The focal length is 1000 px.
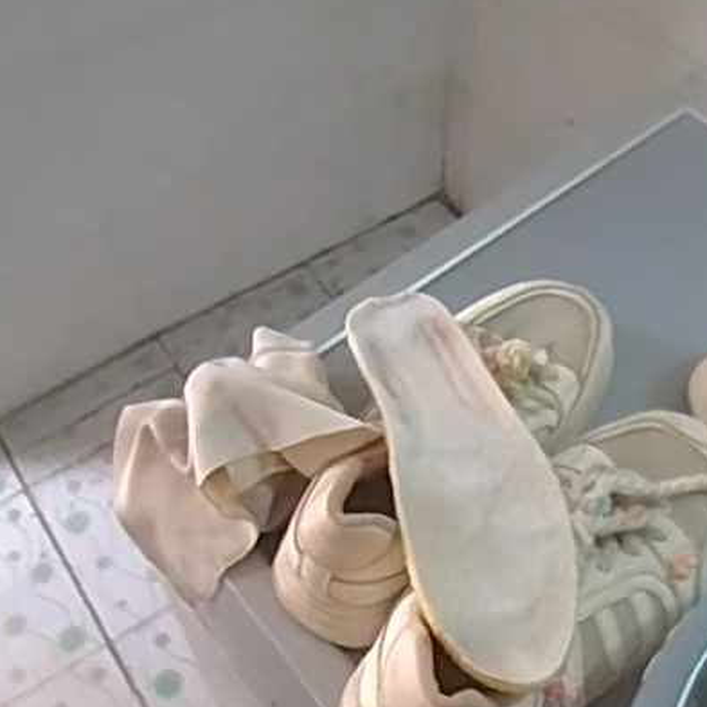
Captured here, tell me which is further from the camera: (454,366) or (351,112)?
(351,112)

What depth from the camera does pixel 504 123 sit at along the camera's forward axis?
171.6 centimetres

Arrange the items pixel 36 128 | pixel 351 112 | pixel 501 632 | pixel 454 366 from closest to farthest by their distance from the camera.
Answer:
1. pixel 501 632
2. pixel 454 366
3. pixel 36 128
4. pixel 351 112

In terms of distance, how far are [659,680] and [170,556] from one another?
28.0 centimetres

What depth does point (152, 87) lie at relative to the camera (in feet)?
5.11

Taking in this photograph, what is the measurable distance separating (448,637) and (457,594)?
0.02 meters

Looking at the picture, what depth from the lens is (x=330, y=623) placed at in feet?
1.69

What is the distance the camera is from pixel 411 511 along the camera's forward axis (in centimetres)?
47.2

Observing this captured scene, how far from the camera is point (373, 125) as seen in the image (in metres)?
1.73

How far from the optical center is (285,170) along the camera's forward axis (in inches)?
67.25

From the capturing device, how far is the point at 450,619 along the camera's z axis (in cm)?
44.0

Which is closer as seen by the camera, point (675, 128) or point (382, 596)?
point (382, 596)

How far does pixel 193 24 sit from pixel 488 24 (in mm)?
464

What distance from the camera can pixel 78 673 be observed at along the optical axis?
4.478 ft

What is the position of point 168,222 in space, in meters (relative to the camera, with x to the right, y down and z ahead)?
(-0.314, -0.222, 1.690)

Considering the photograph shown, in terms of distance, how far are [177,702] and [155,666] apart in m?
0.06

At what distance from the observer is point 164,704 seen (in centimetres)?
133.6

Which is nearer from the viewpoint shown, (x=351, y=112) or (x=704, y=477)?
(x=704, y=477)

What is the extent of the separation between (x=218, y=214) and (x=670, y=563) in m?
1.32

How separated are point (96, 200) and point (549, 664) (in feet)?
4.36

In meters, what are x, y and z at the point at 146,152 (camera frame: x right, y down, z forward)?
(-0.334, -0.325, 1.614)

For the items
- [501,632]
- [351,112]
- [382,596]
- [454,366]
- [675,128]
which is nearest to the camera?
[501,632]

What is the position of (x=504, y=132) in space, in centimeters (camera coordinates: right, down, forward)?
(26.0, -38.1, 172.6)
